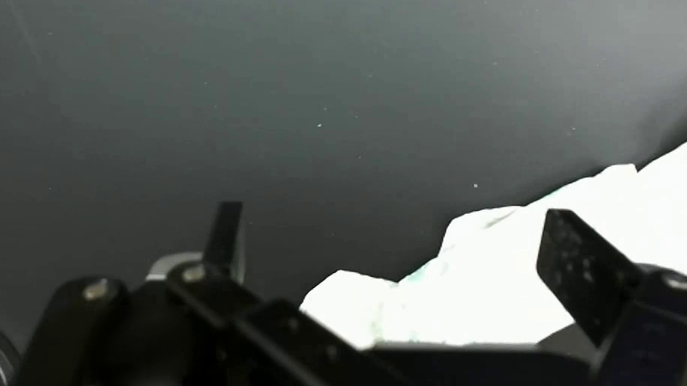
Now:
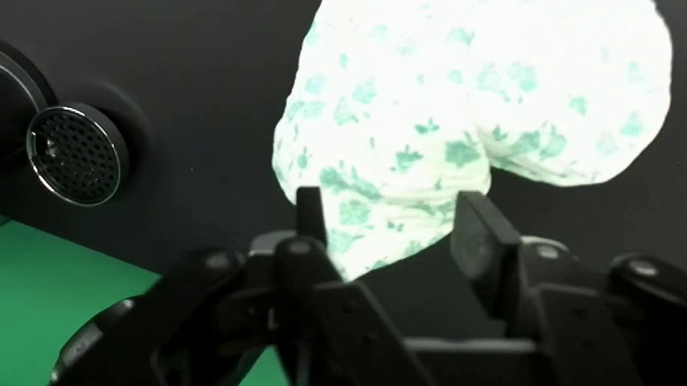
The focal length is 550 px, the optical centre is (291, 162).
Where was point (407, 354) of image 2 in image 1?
on the gripper
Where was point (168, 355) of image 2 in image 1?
on the gripper
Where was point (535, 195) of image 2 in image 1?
out of view
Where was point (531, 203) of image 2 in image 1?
out of view
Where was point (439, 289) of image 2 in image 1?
out of view
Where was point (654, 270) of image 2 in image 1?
on the gripper
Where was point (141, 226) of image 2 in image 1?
out of view
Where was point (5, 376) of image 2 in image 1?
out of view
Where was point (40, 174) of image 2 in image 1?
out of view
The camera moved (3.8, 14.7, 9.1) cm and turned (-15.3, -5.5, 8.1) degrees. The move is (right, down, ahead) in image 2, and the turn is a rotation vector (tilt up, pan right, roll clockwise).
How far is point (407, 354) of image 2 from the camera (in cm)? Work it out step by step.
In image 1: it moves with the camera, so can't triangulate
Depth by eye ≈ 8.3 cm
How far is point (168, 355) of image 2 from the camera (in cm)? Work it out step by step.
In image 1: it moves with the camera, so can't triangulate
Depth by eye ≈ 9.2 cm
